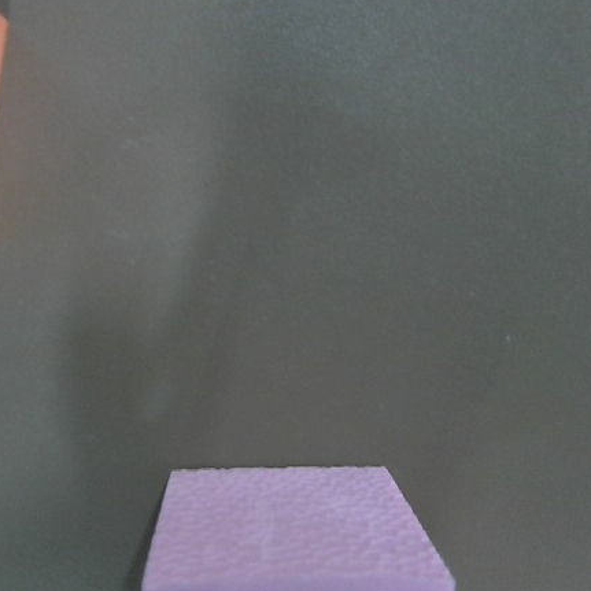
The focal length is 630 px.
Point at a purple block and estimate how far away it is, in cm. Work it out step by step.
Position in the image: (259, 549)
Edges: (151, 549), (433, 549)
Apparent span = 433 - 151 = 282 px
Physical span ≈ 5.9 cm
Distance = focal length · physical span / apparent span = 630 · 5.9 / 282 = 13.2 cm
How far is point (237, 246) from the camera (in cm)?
17.9
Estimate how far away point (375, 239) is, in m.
0.178
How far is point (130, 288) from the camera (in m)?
0.180
